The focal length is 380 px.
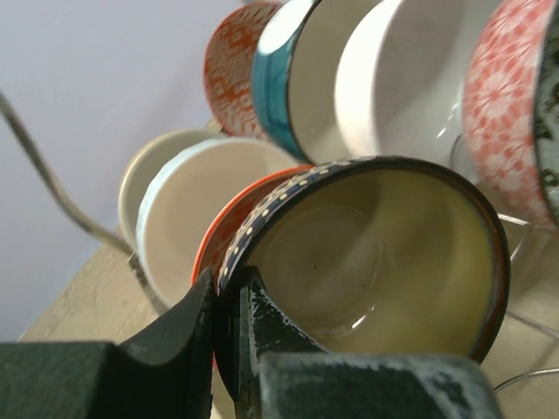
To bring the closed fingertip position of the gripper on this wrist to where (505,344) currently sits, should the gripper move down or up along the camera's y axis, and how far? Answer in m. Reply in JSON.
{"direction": "down", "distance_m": 0.043}

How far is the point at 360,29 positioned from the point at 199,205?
5.22 inches

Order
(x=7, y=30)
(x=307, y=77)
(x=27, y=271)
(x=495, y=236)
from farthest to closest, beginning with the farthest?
(x=27, y=271)
(x=7, y=30)
(x=307, y=77)
(x=495, y=236)

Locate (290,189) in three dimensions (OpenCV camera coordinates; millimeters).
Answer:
(3, -6, 124)

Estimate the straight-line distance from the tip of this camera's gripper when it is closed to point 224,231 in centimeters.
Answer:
2.6

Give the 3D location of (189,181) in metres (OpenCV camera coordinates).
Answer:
(-0.051, -0.016, 0.209)

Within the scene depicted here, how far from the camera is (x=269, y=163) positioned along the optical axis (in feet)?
0.739

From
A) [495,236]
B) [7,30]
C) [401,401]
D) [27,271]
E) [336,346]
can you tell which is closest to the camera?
[401,401]

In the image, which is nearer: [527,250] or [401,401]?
[401,401]

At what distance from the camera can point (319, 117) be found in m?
0.225

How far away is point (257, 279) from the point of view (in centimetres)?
12.2

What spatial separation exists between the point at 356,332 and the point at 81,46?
1.731ft

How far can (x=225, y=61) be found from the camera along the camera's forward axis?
0.294 meters

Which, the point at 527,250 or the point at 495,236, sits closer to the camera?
the point at 495,236

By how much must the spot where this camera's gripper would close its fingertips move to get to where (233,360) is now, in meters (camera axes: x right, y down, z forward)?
(0.004, 0.018, -0.040)

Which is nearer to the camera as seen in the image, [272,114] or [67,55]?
[272,114]

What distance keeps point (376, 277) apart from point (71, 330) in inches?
19.83

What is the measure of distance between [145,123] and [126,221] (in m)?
0.359

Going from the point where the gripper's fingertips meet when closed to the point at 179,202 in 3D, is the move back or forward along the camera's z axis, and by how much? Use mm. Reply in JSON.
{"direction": "forward", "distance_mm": 61}

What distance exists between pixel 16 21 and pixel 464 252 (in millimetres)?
569

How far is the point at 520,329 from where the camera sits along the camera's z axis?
198 millimetres

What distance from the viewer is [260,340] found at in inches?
3.20

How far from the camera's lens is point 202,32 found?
55.2 centimetres

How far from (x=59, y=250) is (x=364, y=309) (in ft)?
1.967

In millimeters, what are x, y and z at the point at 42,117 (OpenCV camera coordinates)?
(-339, -132, 513)

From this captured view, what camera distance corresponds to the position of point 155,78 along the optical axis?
554 mm

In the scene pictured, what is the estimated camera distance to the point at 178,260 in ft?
0.690
